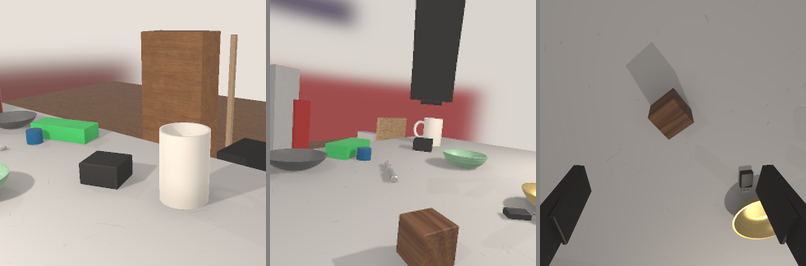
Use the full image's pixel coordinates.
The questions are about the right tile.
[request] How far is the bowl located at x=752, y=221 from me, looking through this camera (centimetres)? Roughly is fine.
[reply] 34 cm
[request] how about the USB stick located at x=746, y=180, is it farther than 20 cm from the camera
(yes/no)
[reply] yes
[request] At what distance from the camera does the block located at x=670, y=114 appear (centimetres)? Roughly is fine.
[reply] 21 cm
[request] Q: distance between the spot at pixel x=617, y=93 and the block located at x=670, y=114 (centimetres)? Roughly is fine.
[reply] 7 cm
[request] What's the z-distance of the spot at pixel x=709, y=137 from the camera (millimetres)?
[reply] 261 mm
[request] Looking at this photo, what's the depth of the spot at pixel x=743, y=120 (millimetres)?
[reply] 249 mm
